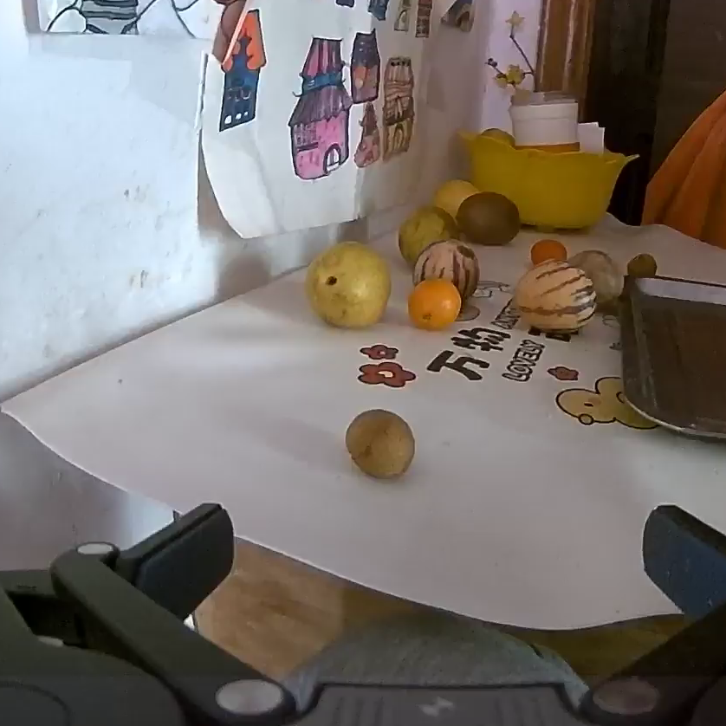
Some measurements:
direction to move the yellow bowl located at column 543, row 179 to reach the yellow pear-like fruit located at column 348, row 285, left or right: left
Against the small brown round fruit located at column 379, row 441, in depth from the camera, the yellow bowl located at column 543, row 179 is farther.
In the frame, the small brown round fruit located at column 379, row 441 relative to the yellow bowl located at column 543, row 179 is on the left.
the on-screen vertical direction for getting the yellow pear-like fruit located at column 348, row 285 to the small brown round fruit located at column 379, row 441 is down
Vertical direction in the photo, the small brown round fruit located at column 379, row 441 to the yellow bowl located at column 543, row 179: up.
